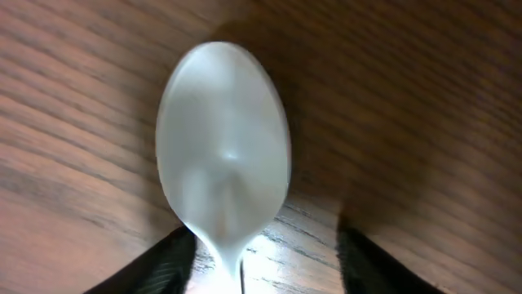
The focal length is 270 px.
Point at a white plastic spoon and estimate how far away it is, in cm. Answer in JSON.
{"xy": [223, 141], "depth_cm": 7.9}
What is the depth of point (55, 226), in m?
0.095
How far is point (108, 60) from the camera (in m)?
0.078
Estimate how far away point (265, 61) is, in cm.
7.8
